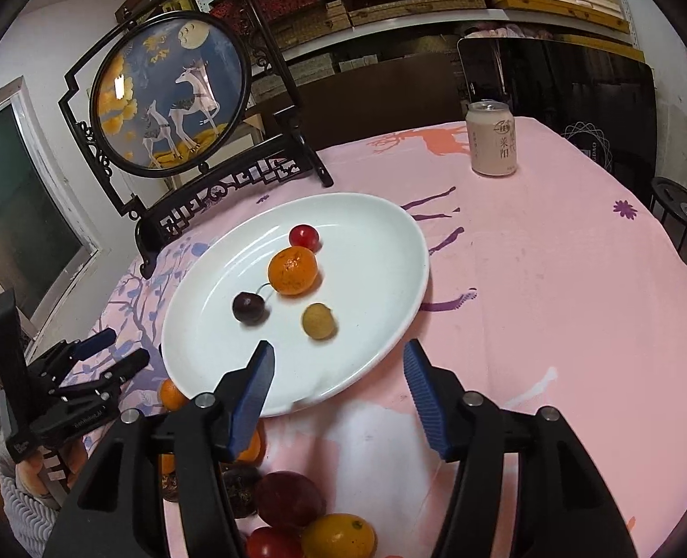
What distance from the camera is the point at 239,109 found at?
374 millimetres

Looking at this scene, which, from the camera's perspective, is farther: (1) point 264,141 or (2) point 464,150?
(1) point 264,141

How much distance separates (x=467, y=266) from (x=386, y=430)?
0.143 m

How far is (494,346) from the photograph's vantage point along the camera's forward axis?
0.526ft

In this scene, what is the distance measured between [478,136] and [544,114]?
209.6cm

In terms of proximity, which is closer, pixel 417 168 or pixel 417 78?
pixel 417 168

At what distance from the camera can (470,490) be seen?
0.045 metres

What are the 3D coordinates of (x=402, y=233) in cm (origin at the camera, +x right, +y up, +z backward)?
(5.1, 4.0, -23.6)

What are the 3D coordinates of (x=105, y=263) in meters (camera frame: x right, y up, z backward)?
(-1.132, 0.071, -0.968)

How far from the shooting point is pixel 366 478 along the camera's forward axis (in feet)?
0.425

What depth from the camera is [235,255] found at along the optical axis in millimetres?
315

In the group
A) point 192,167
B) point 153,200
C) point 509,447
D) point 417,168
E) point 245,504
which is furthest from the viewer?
point 153,200

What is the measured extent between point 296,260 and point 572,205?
29.1 cm

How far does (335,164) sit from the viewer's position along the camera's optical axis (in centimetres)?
47.0

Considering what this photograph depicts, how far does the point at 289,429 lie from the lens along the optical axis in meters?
0.167

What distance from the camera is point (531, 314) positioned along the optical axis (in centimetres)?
16.2

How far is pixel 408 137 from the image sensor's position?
0.467m

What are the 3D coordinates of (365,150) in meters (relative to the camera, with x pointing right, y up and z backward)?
(0.040, 0.237, -0.476)

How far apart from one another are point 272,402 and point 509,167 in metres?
0.355

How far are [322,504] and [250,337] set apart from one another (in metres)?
0.152

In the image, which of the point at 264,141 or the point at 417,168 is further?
the point at 264,141

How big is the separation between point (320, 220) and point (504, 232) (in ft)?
0.647

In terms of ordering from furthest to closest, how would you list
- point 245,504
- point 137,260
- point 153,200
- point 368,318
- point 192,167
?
point 153,200 → point 137,260 → point 192,167 → point 368,318 → point 245,504
